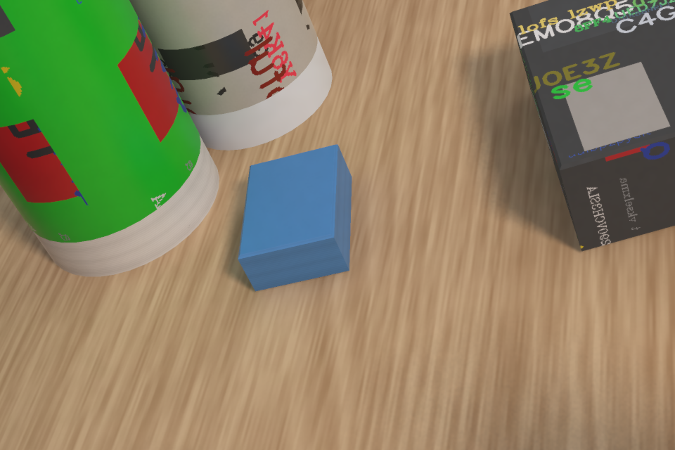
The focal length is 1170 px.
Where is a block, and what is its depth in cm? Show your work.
Pixel: (297, 219)
Edges: (242, 229), (350, 205)
Size in the image = √((350 - 242)² + (229 - 205)²) = 111 px
Physical size ≈ 3.2 cm
Depth = focal length · physical size / size in the image = 1170 · 3.2 / 111 = 33.7 cm
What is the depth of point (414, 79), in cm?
37.4
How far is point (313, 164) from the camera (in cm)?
33.4
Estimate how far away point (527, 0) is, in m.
0.385
